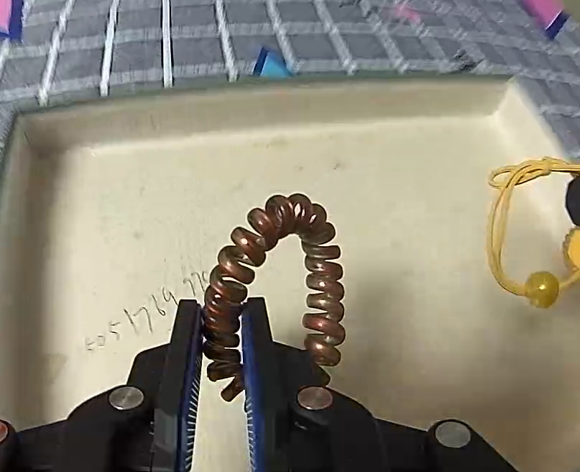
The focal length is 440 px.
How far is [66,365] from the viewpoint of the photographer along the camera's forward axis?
15.4cm

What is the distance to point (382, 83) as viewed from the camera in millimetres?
226

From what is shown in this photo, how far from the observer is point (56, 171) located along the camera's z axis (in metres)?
0.199

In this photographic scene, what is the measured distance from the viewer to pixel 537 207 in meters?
0.236

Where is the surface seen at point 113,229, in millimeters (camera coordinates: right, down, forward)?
(-79, -2, 188)

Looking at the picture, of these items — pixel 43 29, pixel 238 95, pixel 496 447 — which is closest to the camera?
pixel 496 447

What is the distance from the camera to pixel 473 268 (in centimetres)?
20.7

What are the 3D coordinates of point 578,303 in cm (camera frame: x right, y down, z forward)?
(16.1, 4.0, 20.6)

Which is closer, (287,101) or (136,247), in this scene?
(136,247)

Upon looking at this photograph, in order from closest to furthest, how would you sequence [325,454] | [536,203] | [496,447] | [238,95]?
[325,454] < [496,447] < [238,95] < [536,203]

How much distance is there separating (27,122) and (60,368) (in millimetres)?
118

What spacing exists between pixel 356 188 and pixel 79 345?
148 mm

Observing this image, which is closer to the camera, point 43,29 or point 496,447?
point 496,447

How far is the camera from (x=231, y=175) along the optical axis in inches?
8.39

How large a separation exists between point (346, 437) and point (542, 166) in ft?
0.435

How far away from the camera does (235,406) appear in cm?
15.8

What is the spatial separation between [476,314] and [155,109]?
0.182 m

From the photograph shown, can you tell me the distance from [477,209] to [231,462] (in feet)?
0.569

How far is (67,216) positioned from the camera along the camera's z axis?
0.614 ft

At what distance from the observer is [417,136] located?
0.810 ft

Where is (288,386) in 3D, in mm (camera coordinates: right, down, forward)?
(0, 28, 80)

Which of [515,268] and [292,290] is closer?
[292,290]

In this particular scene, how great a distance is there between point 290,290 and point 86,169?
116mm
